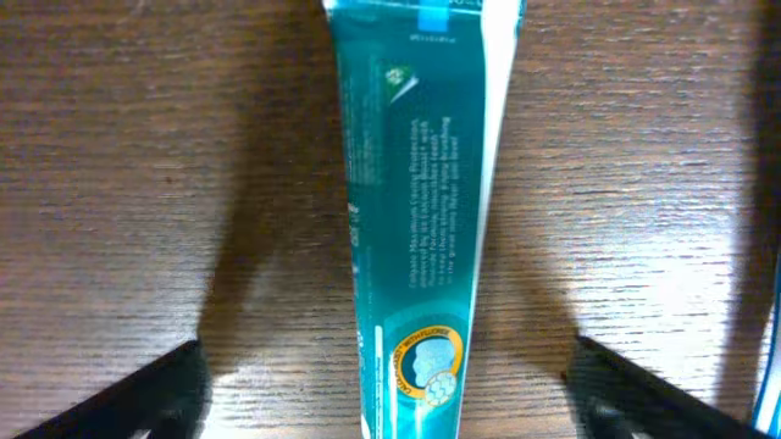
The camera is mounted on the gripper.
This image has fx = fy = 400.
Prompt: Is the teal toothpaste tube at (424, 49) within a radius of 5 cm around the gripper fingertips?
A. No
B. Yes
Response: A.

